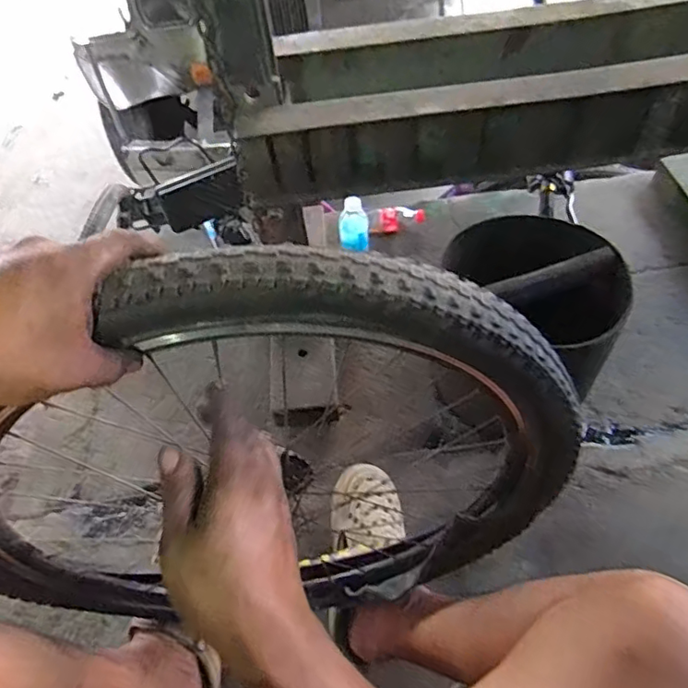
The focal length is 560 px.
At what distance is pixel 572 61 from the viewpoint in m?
0.904

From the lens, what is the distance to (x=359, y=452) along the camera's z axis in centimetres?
106.1

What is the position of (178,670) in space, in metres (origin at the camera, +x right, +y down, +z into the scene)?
(-0.223, 0.440, 0.761)

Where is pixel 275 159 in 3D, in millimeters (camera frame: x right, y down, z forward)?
(-98, -263, 802)

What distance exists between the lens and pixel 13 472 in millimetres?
1132

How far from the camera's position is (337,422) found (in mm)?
1085

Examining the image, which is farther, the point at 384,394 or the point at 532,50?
the point at 384,394

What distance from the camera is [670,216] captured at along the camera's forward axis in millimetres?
1339

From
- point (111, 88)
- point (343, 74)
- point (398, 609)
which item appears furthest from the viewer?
point (111, 88)

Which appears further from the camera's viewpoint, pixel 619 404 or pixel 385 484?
pixel 619 404

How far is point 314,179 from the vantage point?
82.1 centimetres

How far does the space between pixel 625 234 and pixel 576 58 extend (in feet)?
2.049

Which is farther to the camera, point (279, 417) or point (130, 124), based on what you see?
point (130, 124)

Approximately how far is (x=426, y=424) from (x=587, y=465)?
292 millimetres

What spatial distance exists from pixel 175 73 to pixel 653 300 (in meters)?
2.154

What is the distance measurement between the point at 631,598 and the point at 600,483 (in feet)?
1.748

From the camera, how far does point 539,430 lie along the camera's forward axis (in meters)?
0.502

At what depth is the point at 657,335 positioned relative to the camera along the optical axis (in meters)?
1.132

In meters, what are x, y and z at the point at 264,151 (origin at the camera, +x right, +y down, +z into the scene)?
(-0.114, -0.274, 0.803)

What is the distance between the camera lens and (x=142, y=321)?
365 mm

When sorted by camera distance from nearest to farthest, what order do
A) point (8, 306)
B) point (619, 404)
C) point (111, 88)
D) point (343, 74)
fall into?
point (8, 306) → point (343, 74) → point (619, 404) → point (111, 88)

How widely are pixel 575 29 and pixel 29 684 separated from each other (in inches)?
44.96

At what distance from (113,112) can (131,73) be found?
0.218 meters
